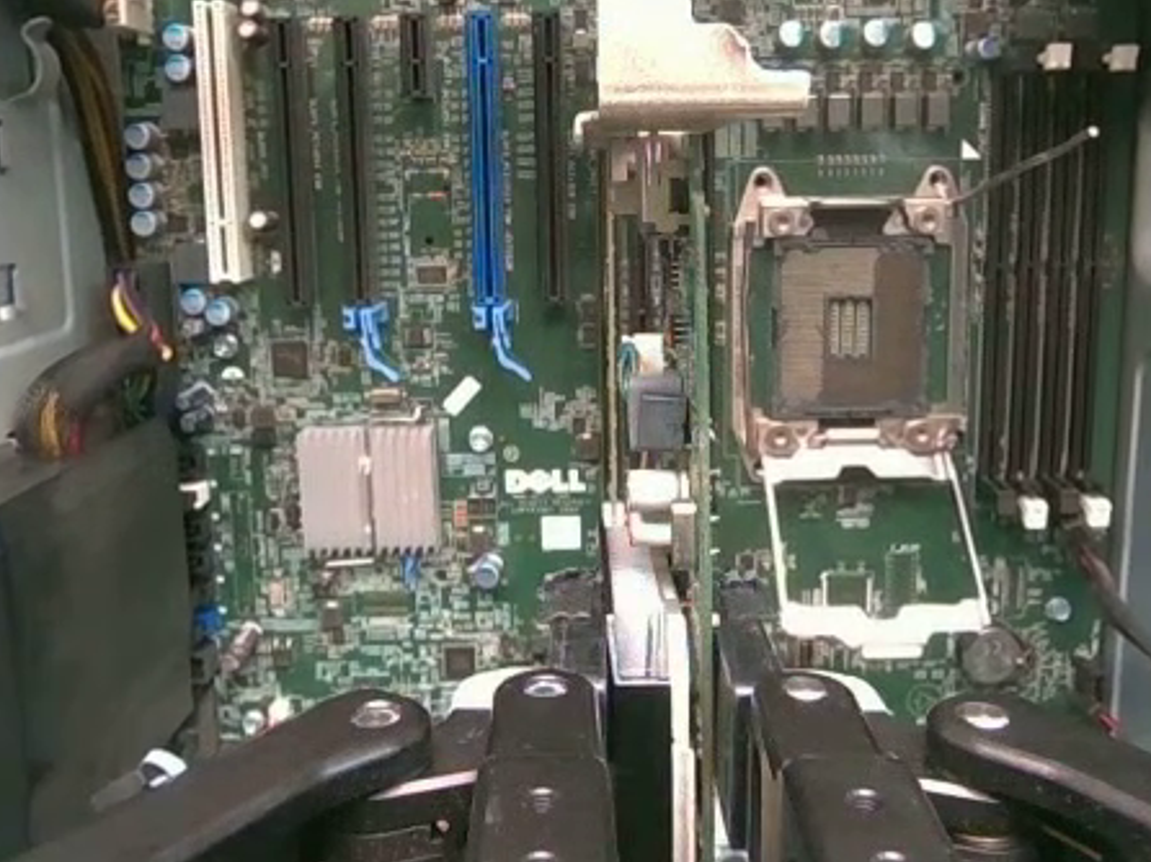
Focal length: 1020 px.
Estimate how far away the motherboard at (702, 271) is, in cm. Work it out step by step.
True size ≈ 30.6 cm
Edge pixels: (178, 314), (1124, 237)
Size in the image = √((1124 − 178)² + (314 − 237)²) = 949 px
Depth = focal length × true size / size in the image = 1020 × 30.6 / 949 = 32.9 cm
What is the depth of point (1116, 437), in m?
0.335
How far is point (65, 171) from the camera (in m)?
0.300
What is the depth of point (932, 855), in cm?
7.7
